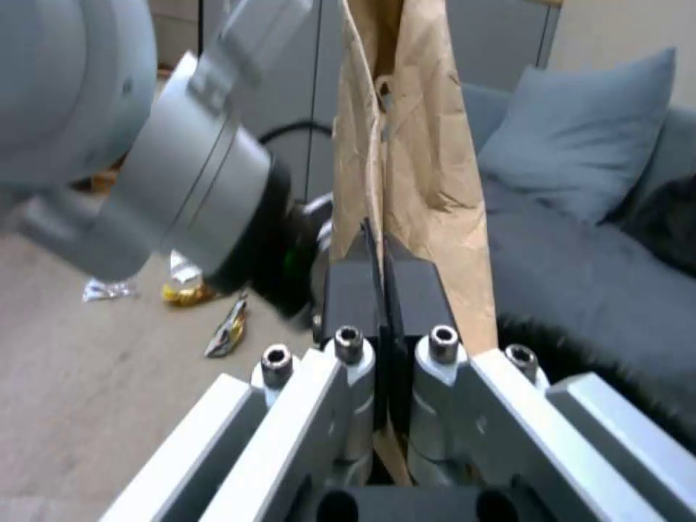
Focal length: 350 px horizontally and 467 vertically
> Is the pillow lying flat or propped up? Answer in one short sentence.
The pillow is propped up against the back of the sofa.
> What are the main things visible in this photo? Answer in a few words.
Robot arm, gripper, brown bag, sofa, pillow, wrappers, floor
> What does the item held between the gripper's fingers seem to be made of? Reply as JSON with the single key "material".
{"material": "brown paper"}
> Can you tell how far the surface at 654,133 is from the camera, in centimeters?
95.7 cm or so.
